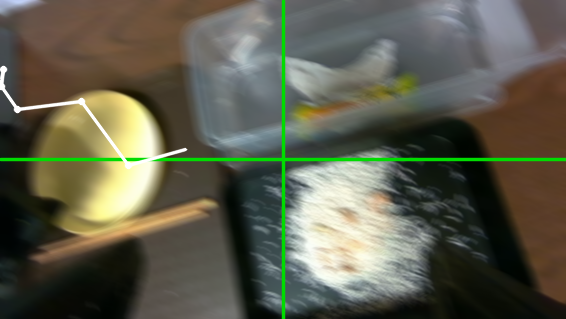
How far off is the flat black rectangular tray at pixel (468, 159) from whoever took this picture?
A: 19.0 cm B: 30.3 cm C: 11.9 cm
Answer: B: 30.3 cm
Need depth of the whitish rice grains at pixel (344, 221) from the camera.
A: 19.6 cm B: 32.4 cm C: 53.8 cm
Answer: B: 32.4 cm
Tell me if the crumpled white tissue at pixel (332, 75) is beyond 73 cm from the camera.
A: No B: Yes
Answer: A: No
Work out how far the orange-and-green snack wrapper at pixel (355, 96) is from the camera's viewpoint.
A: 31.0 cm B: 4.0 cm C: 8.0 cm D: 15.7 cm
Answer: A: 31.0 cm
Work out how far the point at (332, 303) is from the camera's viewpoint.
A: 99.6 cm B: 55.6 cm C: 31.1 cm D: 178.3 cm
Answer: C: 31.1 cm
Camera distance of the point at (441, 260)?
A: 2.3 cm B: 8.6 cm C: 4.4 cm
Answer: B: 8.6 cm
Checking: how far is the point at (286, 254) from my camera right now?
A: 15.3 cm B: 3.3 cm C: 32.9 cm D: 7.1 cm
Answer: C: 32.9 cm
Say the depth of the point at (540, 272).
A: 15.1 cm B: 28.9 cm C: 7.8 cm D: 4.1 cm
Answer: B: 28.9 cm
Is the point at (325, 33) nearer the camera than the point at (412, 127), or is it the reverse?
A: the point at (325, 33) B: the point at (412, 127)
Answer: B: the point at (412, 127)
